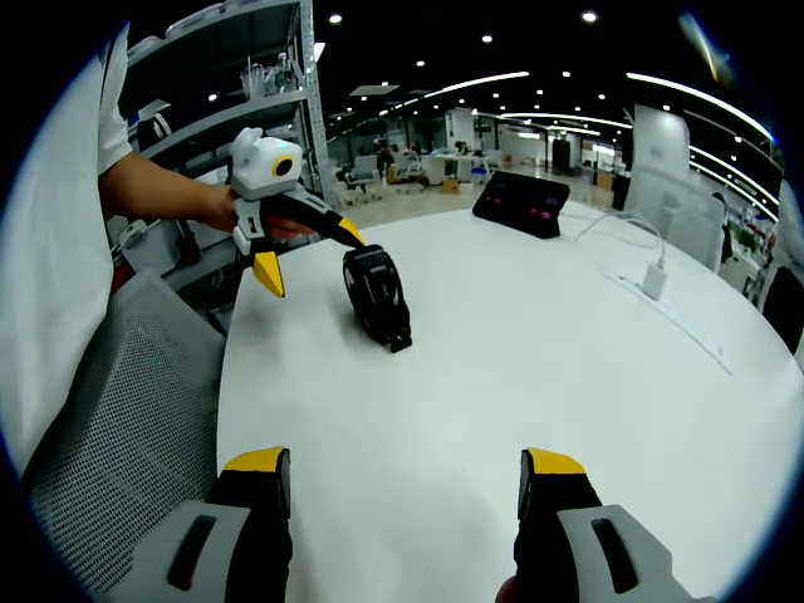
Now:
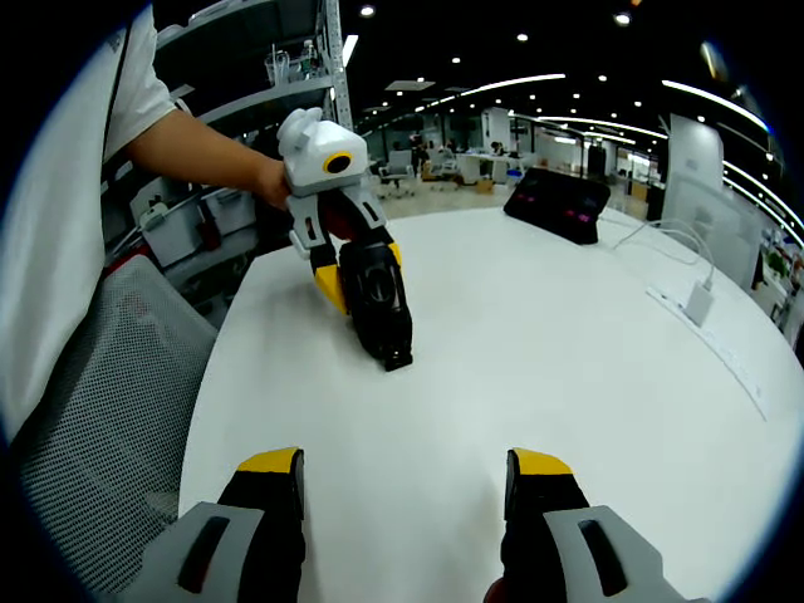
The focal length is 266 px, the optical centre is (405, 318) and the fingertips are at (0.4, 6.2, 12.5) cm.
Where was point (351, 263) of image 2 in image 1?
[354, 265]
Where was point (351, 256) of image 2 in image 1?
[354, 261]
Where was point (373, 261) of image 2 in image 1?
[375, 265]
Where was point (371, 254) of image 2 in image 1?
[372, 259]
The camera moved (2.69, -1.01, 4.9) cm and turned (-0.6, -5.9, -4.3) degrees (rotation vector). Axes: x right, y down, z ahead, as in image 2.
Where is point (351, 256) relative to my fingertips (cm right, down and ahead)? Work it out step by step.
Match in image 1: (354, 261)
Lens distortion: small
Without the rotation = (354, 261) rotated by (0.6, 5.9, 4.3) degrees = (386, 256)
Parallax in x = 386 - 351 = 35 px
Pixels from centre = 386 - 405 = -19 px
Depth = (focal length * move right - pixels from centre * move ahead) / parallax = (266 * 2.69 - (-19) * 4.9) / 35 = (715.54 - (-93.1)) / 35 = 808.64 / 35 = 23.1 cm
Right of the camera ≈ -4.9 cm
Down from the camera ≈ -5.6 cm
From the fingertips = (right, down, depth) - fingertips = (-4.9, -5.6, 23.1) - (0.4, 6.2, 12.5) = (-5.3, -11.8, 10.6) cm
Between the fingers? no
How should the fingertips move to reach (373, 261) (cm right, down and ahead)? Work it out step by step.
Match in image 1: (375, 265)
Lens distortion: small
Without the rotation = (375, 265) rotated by (0.6, 5.9, 4.3) degrees = (407, 261)
Parallax in x = 407 - 373 = 34 px
Pixels from centre = 407 - 405 = 2 px
Depth = (focal length * move right - pixels from centre * move ahead) / parallax = (266 * 2.69 - 2 * 4.9) / 34 = (715.54 - 9.8) / 34 = 705.74 / 34 = 20.8 cm
Right of the camera ≈ -2.6 cm
Down from the camera ≈ -4.6 cm
From the fingertips = (right, down, depth) - fingertips = (-2.6, -4.6, 20.8) - (0.4, 6.2, 12.5) = (-3.0, -10.8, 8.3) cm
Between the fingers? no
